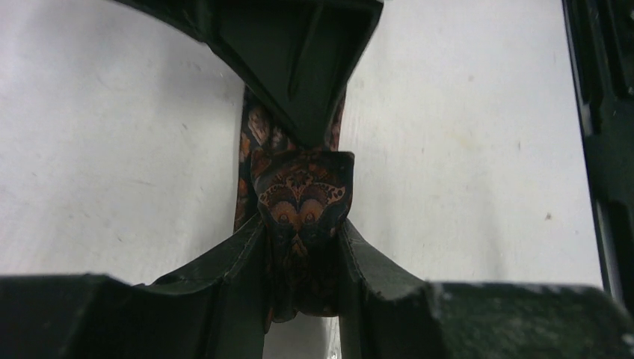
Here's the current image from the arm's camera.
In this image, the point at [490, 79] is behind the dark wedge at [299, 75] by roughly 3.7 in.
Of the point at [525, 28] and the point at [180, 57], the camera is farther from the point at [525, 28].
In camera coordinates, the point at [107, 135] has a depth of 6.3 in.
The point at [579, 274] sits 7.9 in from the camera.
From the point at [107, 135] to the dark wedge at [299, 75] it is 4.0 in.
